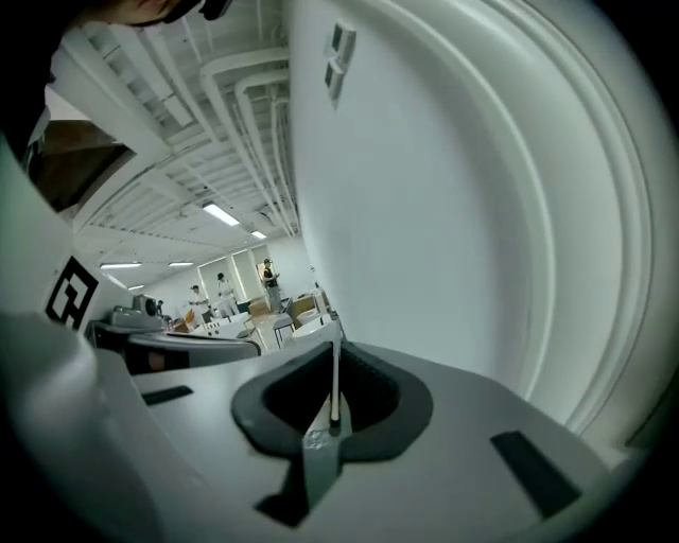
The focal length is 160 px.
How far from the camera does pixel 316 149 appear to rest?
0.64 meters

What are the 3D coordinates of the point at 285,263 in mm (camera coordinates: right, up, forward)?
(-1383, 50, 4120)

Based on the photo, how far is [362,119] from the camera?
10.26 inches

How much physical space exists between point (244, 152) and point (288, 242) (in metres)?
3.02

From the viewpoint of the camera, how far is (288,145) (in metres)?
1.47

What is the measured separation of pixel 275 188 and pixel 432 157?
7.895 feet

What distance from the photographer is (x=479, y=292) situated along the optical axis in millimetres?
161

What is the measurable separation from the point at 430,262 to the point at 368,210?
8.47 inches

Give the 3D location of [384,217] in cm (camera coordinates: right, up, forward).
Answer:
(10.0, 10.3, 33.3)

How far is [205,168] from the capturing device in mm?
1465

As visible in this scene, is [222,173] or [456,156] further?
[222,173]

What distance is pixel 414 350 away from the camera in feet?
1.20

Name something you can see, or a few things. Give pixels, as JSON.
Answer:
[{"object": "key", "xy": [335, 388]}]

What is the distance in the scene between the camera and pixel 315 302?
8.886 feet

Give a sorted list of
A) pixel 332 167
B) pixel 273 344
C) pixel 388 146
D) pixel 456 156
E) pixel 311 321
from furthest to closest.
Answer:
pixel 273 344 > pixel 311 321 > pixel 332 167 > pixel 388 146 > pixel 456 156

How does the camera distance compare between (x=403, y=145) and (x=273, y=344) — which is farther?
(x=273, y=344)

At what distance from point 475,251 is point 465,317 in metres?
0.10

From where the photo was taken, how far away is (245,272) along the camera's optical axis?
3.93 m
